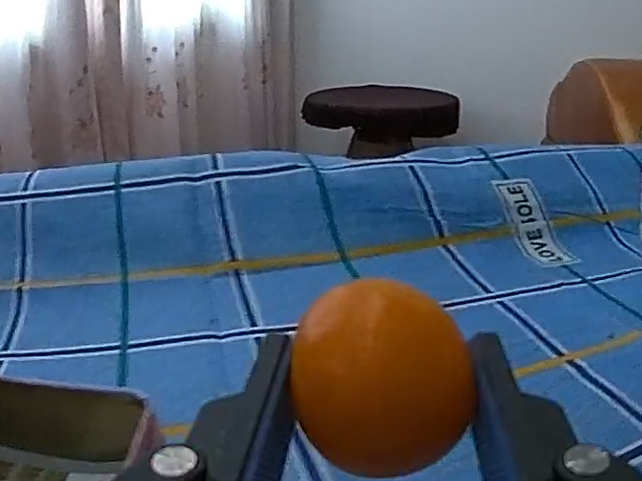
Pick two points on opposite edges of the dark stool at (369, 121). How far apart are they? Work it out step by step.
Real size: about 57.3 cm
Edges: (305, 121), (458, 121)
Size in the image = 458 - 305 = 153 px
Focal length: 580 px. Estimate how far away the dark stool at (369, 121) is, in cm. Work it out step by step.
Distance from the camera = focal length * real size / size in the image = 580 * 57.3 / 153 = 217.2 cm
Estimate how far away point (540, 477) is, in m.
0.07
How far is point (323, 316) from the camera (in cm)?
10.5
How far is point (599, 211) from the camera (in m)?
0.48
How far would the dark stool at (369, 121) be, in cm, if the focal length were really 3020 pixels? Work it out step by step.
Distance from the camera = focal length * real size / size in the image = 3020 * 57.3 / 153 = 1131.0 cm
